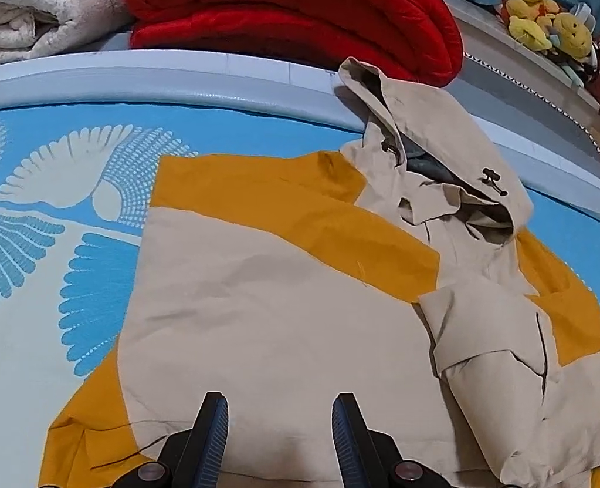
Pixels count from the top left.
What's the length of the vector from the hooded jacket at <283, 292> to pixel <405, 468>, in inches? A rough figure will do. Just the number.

8

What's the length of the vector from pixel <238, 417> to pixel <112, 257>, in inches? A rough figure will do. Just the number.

7

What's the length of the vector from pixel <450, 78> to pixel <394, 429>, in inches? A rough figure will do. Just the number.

23

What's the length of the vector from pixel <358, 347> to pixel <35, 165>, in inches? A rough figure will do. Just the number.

16

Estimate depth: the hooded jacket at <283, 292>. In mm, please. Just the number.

271

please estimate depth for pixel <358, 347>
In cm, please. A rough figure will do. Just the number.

27

